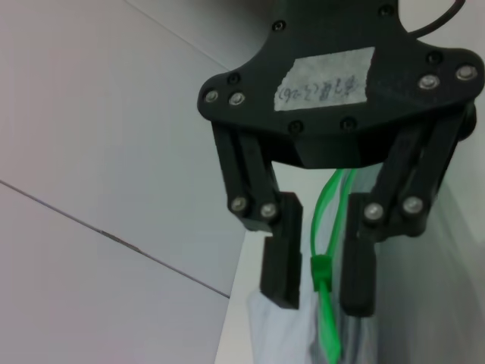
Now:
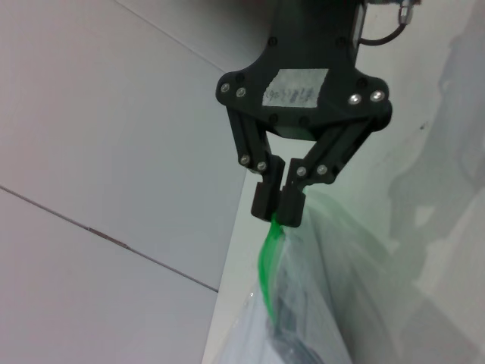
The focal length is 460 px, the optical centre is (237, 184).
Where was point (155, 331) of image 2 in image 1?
[163, 337]
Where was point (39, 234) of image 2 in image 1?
[47, 235]
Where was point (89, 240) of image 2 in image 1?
[98, 241]
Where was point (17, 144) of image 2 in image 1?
[27, 143]
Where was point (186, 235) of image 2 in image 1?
[196, 238]
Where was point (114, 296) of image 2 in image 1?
[121, 299]
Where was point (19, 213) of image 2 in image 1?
[27, 213]
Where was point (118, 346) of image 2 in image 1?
[125, 351]
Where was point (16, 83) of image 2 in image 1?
[26, 81]
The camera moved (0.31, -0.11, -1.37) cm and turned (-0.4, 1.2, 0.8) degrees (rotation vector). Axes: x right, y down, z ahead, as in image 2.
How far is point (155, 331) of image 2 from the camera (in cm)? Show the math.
Same point in image 1: (163, 337)
Lens distortion: small
Without the rotation = (163, 337) rotated by (0.4, -1.2, -0.8) degrees = (155, 335)
Disparity in y = 335 - 331 = 4 px, too small to triangulate
Estimated depth: about 47.7 cm
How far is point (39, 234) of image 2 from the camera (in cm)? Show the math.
Same point in image 1: (47, 235)
Lens distortion: small
Without the rotation = (47, 235) rotated by (0.4, -1.2, -0.8) degrees = (36, 235)
Disparity in x = 36 - 39 = -3 px, too small to triangulate
Estimated depth: about 45.9 cm
